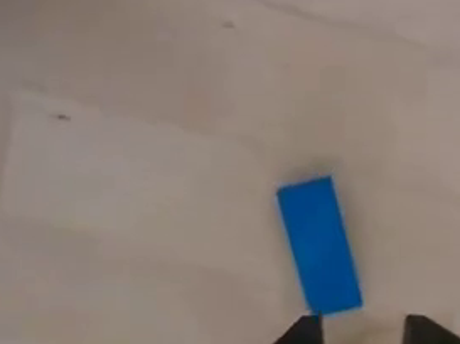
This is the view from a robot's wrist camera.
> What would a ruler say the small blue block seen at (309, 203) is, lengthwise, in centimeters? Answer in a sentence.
It's about 4.6 cm long.
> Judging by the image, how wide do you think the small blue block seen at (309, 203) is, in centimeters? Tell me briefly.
About 1.8 cm across.
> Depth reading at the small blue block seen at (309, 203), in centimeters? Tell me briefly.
Estimated at 18.6 cm.
